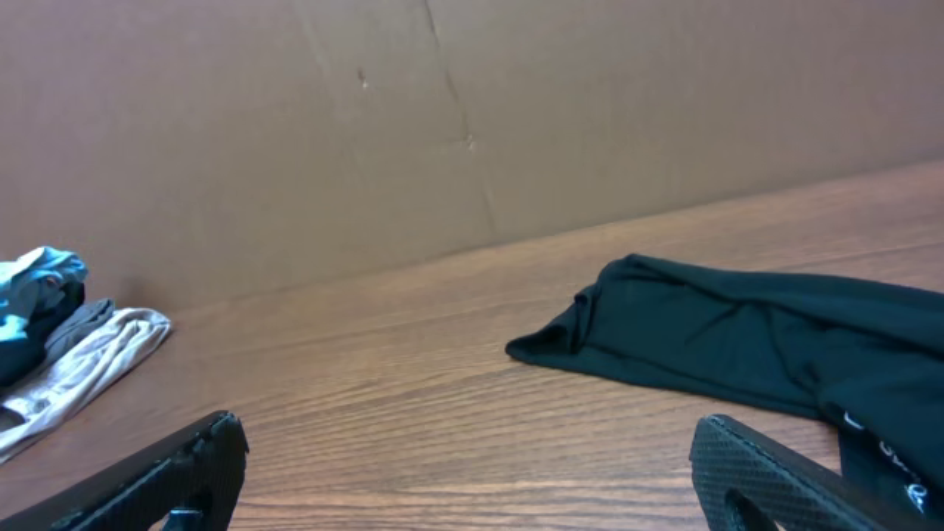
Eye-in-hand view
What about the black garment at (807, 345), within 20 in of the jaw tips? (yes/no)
yes
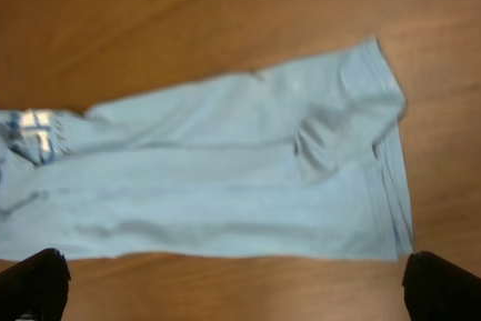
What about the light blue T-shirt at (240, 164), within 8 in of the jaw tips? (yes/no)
no
